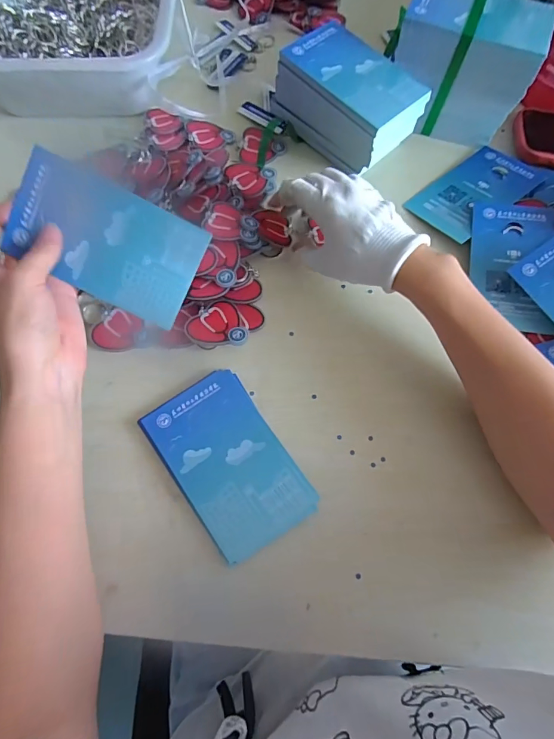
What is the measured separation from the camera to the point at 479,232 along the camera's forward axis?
409mm

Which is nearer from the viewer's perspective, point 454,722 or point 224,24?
point 454,722

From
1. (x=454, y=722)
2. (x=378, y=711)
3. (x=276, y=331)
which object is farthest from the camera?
(x=276, y=331)

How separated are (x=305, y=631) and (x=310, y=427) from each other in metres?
0.15

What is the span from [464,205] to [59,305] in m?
0.40

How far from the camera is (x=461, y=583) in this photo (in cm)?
31.0

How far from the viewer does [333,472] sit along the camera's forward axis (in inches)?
13.21

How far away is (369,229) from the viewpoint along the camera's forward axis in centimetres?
33.3

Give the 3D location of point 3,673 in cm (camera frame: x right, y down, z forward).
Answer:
(-15.6, 17.3, 23.2)

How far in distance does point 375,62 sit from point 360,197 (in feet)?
0.59

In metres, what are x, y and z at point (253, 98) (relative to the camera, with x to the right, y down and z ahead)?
(-0.028, -0.325, 0.489)

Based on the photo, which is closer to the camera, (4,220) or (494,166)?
(4,220)

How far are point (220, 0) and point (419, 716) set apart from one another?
794 mm

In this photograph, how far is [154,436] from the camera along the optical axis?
1.107ft

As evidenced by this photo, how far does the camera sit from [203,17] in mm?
555

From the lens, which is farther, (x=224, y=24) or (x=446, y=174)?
(x=224, y=24)

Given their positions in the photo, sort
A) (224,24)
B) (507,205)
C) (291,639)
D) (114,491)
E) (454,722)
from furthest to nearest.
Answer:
(224,24) > (507,205) > (114,491) > (291,639) > (454,722)

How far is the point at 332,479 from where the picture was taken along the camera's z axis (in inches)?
13.11

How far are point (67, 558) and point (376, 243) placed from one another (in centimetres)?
32.1

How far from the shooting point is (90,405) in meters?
0.35

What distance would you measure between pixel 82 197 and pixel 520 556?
0.41 metres

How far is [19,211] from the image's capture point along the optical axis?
0.29 metres

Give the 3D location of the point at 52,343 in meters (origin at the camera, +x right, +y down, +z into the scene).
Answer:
(-0.145, -0.017, 0.264)
